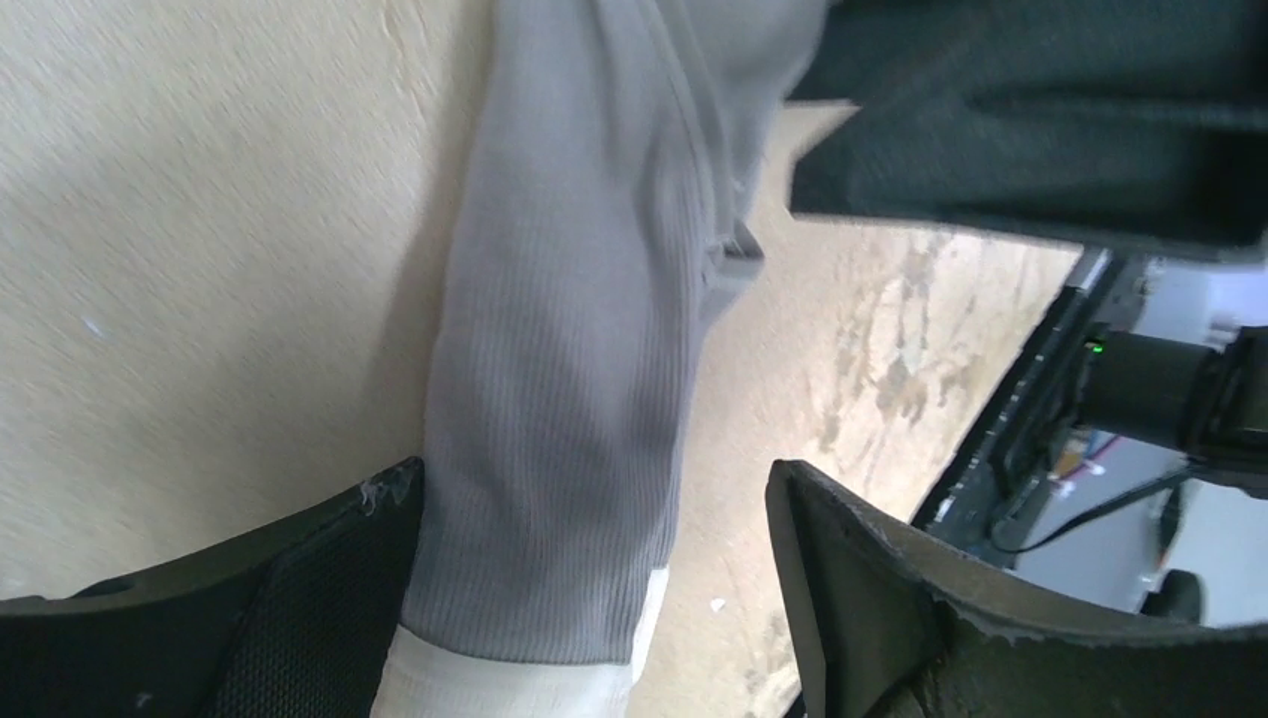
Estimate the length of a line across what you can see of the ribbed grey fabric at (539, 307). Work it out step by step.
True size ≈ 6.6 cm
Opposite edges: (445, 289), (701, 338)
Size in pixels = √((701 − 445)² + (338 − 289)²) = 261 px
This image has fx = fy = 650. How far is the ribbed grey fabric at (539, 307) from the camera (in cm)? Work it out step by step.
Depth = focal length × true size ÷ size in pixels = 650 × 6.6 ÷ 261 = 16.4 cm
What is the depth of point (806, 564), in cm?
13.1
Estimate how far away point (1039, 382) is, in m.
0.378
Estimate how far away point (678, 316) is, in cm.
16.4
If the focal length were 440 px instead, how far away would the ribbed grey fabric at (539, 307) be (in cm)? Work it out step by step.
Depth = focal length × true size ÷ size in pixels = 440 × 6.6 ÷ 261 = 11.1 cm
